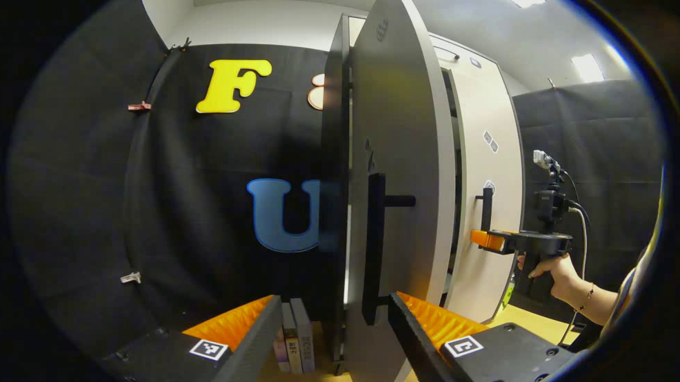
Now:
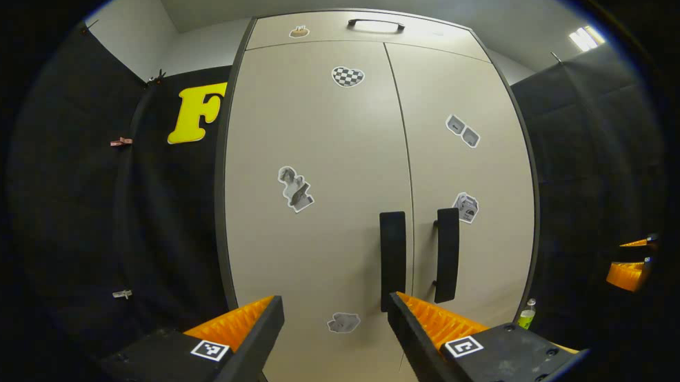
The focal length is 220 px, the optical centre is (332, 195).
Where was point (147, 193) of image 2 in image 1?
[166, 165]
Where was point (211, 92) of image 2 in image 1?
[246, 67]
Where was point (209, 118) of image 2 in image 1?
[244, 92]
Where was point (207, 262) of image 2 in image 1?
[234, 238]
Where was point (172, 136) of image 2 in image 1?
[202, 105]
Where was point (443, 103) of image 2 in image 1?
[481, 123]
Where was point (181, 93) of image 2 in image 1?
[212, 64]
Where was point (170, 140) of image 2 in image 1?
[200, 109]
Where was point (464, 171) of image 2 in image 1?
[490, 168]
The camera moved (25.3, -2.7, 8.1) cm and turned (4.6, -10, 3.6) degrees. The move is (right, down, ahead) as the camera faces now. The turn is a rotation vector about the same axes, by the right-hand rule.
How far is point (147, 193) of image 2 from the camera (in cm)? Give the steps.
Same point in image 1: (166, 165)
Lens distortion: too large to triangulate
Depth by eye ≈ 65.5 cm
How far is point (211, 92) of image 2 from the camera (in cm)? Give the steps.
Same point in image 1: (246, 67)
Lens distortion: too large to triangulate
Depth by eye ≈ 73.3 cm
